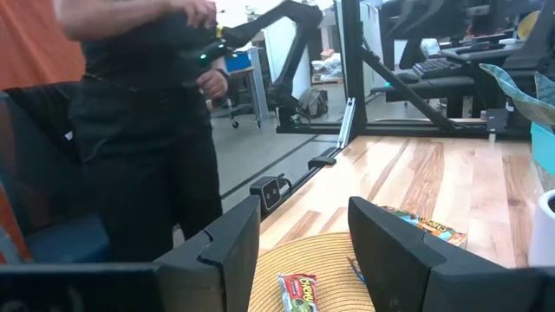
Give the end-effector-frame move to the white pot located at (540, 229), all three parts. I need it in mm. -> right: 243 / down: 103 / forward: 134
